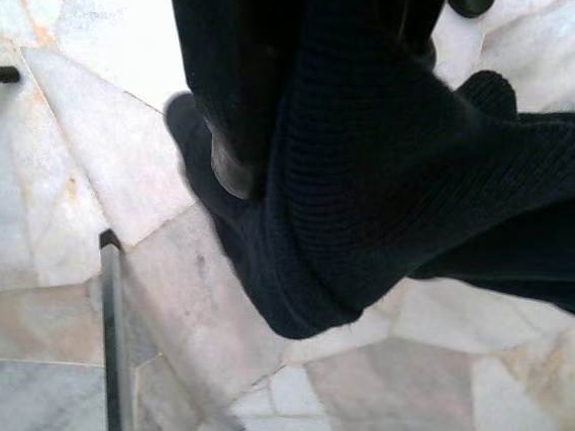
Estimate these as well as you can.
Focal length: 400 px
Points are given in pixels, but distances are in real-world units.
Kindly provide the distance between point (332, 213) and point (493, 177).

Roughly 26 millimetres.

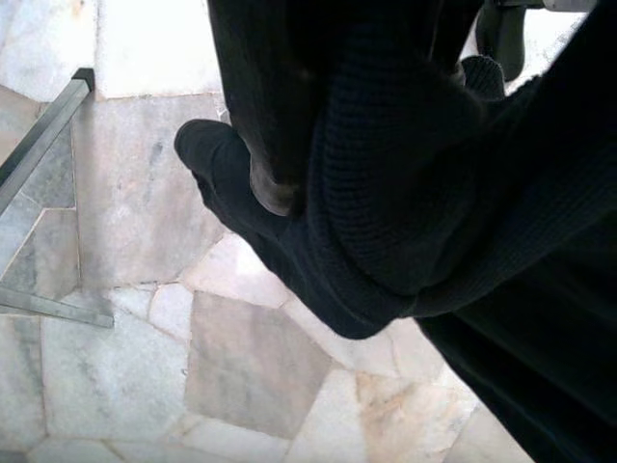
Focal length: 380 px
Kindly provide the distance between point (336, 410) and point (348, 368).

Roughly 96 millimetres.

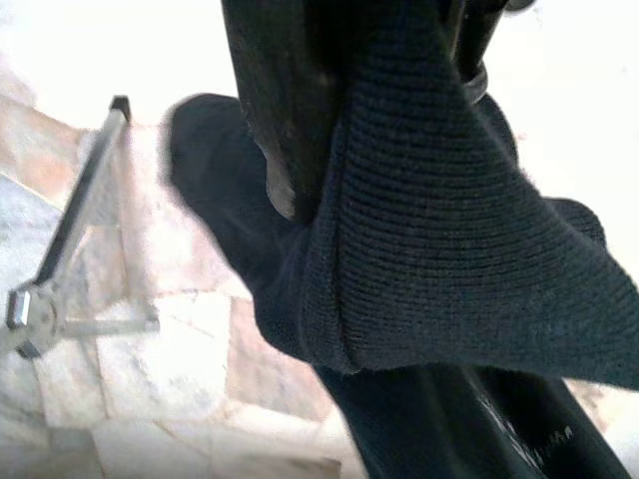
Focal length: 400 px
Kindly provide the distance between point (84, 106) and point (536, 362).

Roughly 733 millimetres.

